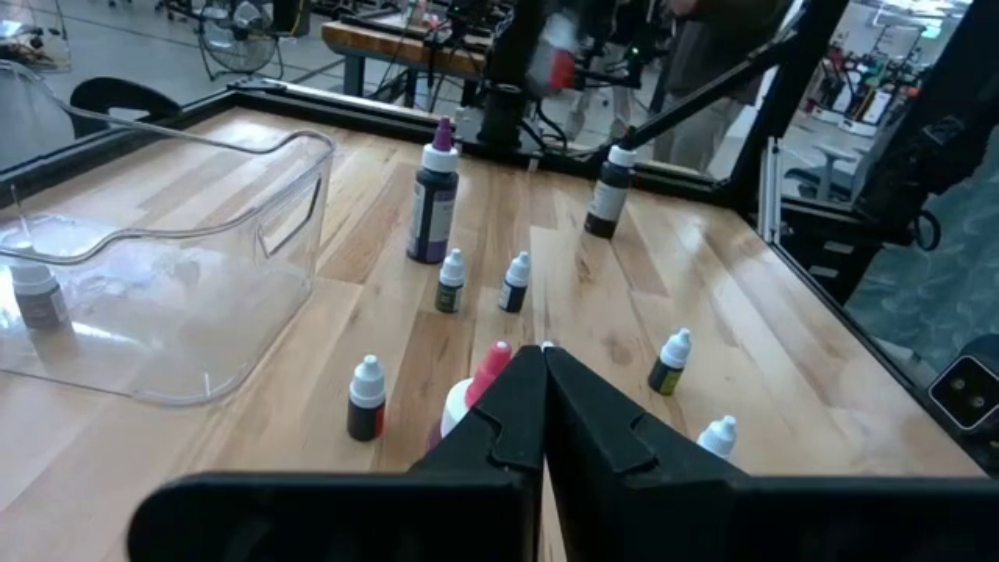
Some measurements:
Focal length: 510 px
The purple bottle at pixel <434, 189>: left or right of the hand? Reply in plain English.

With the gripper as reference, the purple bottle at pixel <434, 189> sits to the left.

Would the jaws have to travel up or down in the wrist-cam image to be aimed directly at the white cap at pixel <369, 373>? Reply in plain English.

To aim directly at the white cap at pixel <369, 373>, the end effector must shift, in its own camera frame, down.

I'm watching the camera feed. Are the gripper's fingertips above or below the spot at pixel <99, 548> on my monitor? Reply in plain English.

In the shot, the gripper's fingertips are above the spot at pixel <99, 548>.

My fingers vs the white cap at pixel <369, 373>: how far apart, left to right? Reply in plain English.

Laterally, the white cap at pixel <369, 373> lies away from the gripper tips by 3.0 inches to the left.

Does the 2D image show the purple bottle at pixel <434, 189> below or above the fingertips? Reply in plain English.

In the 2D image, the purple bottle at pixel <434, 189> is above the fingertips.

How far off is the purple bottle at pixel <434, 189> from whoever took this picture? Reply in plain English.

From the viewpoint of this photo, the purple bottle at pixel <434, 189> is 15.7 inches away.

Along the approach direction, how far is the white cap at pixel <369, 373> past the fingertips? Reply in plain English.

To be level with the white cap at pixel <369, 373>, the gripper must still advance 4.8 inches.

